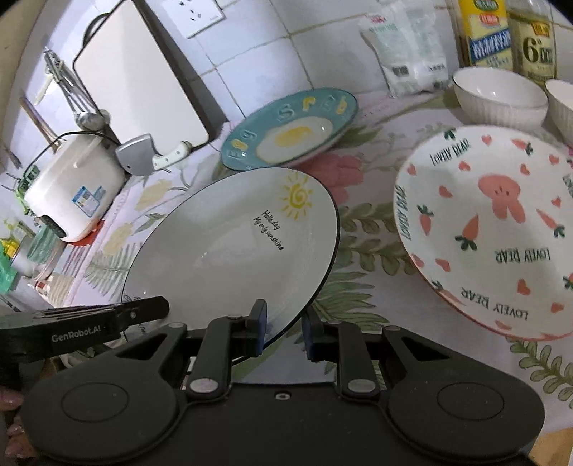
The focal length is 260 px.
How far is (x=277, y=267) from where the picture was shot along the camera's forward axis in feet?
0.619

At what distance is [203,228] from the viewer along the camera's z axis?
237 millimetres

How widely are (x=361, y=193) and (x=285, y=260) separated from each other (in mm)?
114

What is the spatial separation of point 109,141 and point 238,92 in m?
0.382

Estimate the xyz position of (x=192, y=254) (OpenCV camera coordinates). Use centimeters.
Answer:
(-8.1, 0.5, 23.0)

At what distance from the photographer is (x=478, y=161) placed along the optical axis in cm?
19.2

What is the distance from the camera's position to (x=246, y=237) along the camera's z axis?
0.719ft

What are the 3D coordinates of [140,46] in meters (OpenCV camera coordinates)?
(-0.263, -0.376, 0.335)

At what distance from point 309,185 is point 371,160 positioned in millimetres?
120

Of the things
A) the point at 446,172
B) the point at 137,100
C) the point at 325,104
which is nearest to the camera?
the point at 446,172

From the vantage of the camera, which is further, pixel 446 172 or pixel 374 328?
pixel 446 172

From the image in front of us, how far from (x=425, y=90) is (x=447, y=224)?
258mm

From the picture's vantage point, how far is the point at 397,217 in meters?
0.174

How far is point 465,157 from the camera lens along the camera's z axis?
0.647ft

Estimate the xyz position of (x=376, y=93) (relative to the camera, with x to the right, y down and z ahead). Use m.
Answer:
(0.151, -0.251, 0.358)

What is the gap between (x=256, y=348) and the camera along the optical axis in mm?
94

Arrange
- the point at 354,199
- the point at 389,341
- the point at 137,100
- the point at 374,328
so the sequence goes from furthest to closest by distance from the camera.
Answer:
the point at 137,100 → the point at 354,199 → the point at 374,328 → the point at 389,341

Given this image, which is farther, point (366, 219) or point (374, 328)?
point (366, 219)

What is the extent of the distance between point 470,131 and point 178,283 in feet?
1.005

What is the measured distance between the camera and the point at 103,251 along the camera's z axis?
45.0cm

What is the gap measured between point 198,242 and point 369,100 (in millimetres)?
326

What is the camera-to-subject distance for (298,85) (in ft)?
1.323

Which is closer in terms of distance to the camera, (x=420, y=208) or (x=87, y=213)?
(x=420, y=208)
